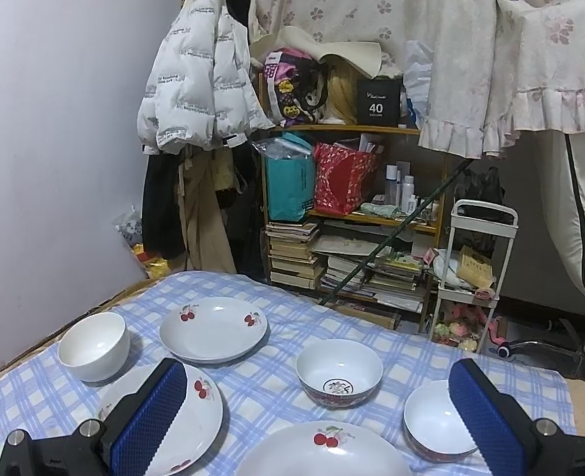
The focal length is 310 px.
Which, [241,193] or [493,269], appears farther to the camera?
[241,193]

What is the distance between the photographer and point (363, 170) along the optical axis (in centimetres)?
106.9

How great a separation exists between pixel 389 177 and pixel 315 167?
0.27 metres

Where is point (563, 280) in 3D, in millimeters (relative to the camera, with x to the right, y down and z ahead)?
(1186, 152, 968)

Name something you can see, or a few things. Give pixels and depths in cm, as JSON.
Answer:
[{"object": "plain white bowl", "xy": [93, 348], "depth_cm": 44.4}, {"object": "larger", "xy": [340, 373], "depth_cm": 41.2}, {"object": "smaller", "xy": [438, 423], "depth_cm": 31.0}, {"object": "small white cart", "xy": [476, 270], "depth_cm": 80.2}]

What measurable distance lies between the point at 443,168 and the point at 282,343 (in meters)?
0.77

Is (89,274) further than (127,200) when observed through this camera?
No

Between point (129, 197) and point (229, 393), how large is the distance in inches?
47.63

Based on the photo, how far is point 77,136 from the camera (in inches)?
40.57

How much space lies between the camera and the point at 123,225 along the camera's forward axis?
1223 mm

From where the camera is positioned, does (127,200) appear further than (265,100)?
Yes

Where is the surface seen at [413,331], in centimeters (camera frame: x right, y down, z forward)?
(47.5, 36.3, 111.4)

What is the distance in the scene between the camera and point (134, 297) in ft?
2.13

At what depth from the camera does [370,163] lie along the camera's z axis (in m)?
1.07

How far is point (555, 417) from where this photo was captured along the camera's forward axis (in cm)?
26.2

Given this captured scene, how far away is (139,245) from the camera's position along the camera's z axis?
49.22 inches

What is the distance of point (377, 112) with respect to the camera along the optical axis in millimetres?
964

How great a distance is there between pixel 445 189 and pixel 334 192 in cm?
39.7
